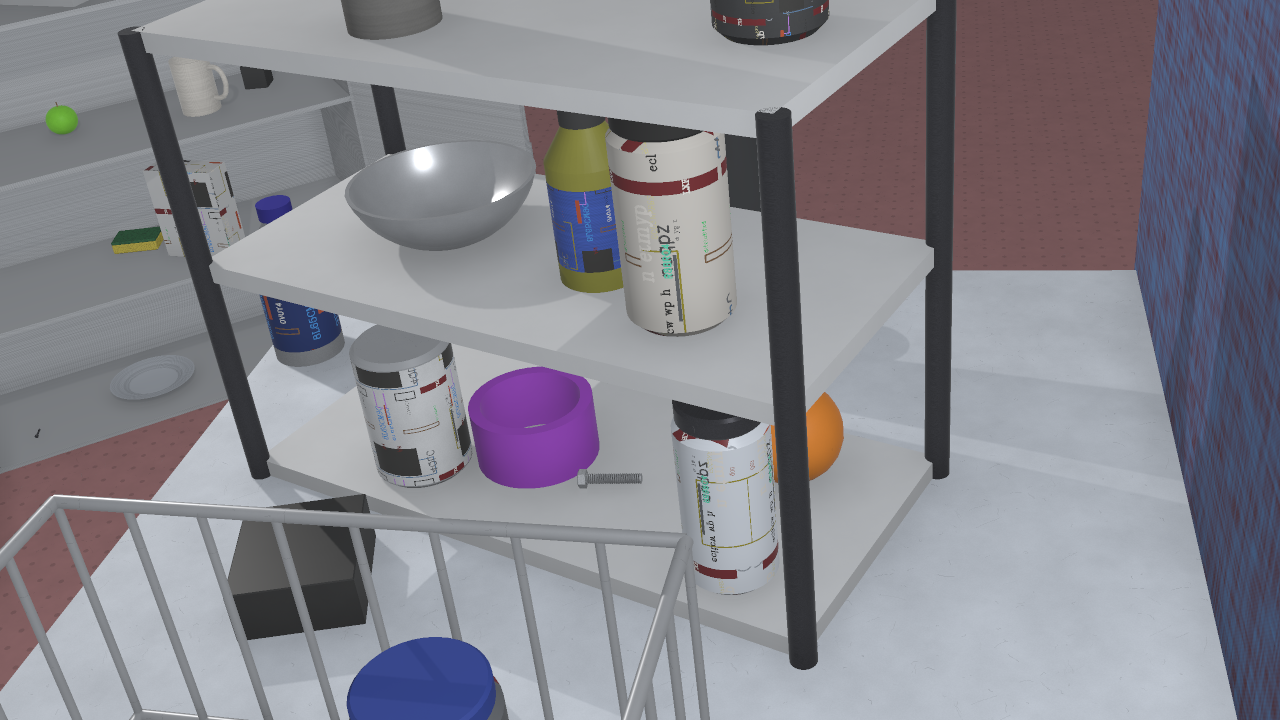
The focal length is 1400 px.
What's the depth of the surface at (661, 409) in this frame? Tell me briefly. Depth: 43.6 inches.
Estimate depth: the surface at (424, 439). Answer in a sentence. The camera is 40.3 inches from the surface at (424, 439).
what depth is the bolt located at (606, 478) at
Tell me briefly. About 40.2 inches from the camera.
Estimate how far from the lens the box located at (315, 569) is. Tell me briefly. Looks like 36.8 inches.
Give me the range from the camera to the can located at (411, 406). Tell me briefly. About 39.6 inches.
Any idea how far the box located at (315, 569) is from the can located at (411, 406)? Tell me briefly. approx 5.5 inches
